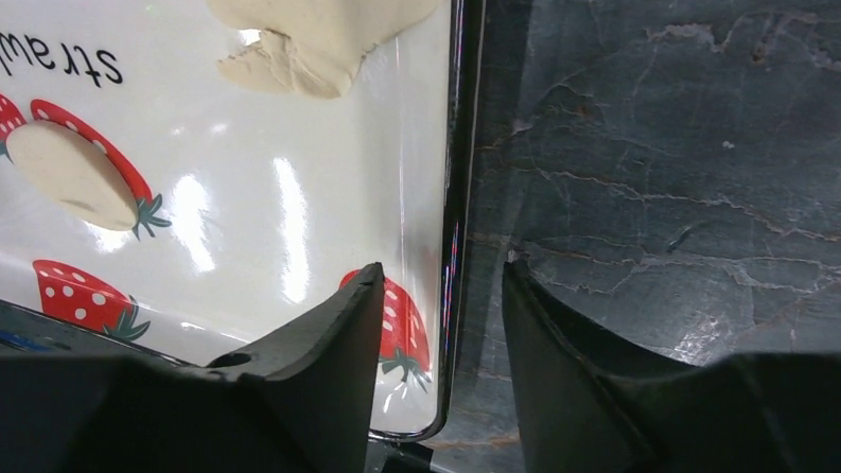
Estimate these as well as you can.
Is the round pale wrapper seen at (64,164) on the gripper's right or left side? Left
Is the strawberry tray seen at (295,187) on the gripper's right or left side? Left
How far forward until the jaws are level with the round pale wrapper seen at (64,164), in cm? About 5.6 cm
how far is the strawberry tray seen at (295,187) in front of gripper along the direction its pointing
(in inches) About 1.0 in
